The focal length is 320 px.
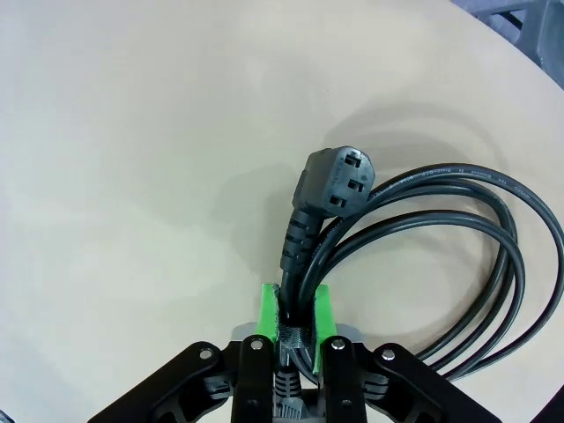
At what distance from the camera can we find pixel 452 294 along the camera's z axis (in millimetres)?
168

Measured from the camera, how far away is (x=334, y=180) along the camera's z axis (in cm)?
10.7

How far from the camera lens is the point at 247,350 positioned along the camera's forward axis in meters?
0.096

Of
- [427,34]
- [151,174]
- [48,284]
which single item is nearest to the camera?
[427,34]

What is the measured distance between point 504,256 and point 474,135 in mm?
74

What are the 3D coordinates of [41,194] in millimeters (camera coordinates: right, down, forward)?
(-155, -15, 162)

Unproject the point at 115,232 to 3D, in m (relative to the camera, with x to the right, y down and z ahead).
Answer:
(-0.097, 0.008, 0.167)

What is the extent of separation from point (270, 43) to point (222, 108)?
1.52 inches

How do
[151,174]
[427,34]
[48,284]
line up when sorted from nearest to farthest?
[427,34], [151,174], [48,284]

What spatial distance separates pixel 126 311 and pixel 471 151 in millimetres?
225

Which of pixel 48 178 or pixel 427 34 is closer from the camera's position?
pixel 427 34

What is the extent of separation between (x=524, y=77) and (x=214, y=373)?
0.204 m

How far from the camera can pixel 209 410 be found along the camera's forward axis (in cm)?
9.3

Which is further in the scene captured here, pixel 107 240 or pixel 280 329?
pixel 107 240

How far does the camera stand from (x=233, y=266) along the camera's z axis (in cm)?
16.9

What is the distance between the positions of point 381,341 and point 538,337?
14.3 centimetres

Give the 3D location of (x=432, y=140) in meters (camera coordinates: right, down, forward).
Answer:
(0.074, -0.039, 0.143)

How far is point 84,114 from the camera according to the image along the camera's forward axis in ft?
0.481

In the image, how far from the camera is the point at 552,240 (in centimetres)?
15.4

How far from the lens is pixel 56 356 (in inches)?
8.14

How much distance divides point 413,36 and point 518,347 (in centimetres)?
20.8

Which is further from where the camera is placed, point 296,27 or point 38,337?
point 38,337

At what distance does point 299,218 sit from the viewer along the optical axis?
0.405ft
